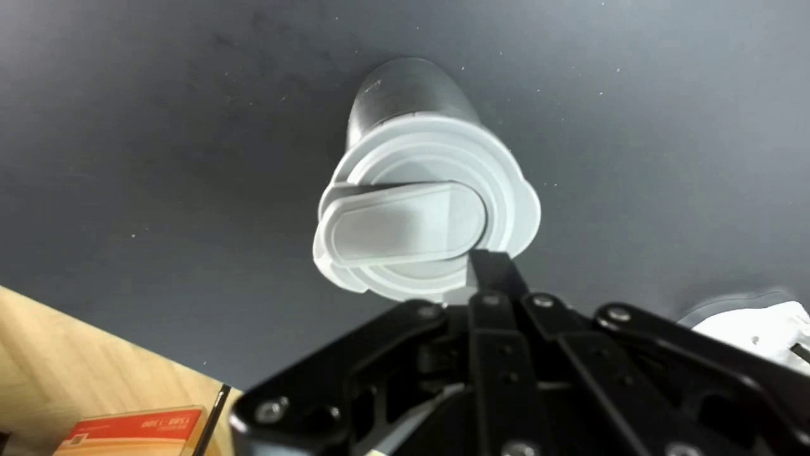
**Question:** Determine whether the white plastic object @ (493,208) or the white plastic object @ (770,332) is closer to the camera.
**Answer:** white plastic object @ (493,208)

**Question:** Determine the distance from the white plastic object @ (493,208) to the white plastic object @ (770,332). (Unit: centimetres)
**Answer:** 50.0

